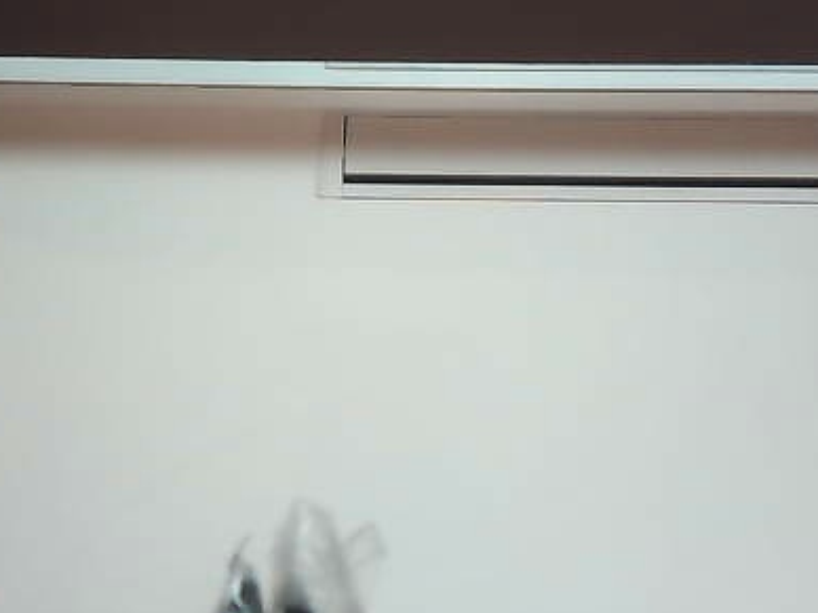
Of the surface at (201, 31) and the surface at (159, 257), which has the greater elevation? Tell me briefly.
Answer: The surface at (201, 31) is higher.
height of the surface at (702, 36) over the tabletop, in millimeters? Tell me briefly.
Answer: It's 42mm up.
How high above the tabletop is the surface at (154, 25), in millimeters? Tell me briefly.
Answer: It's 47mm up.
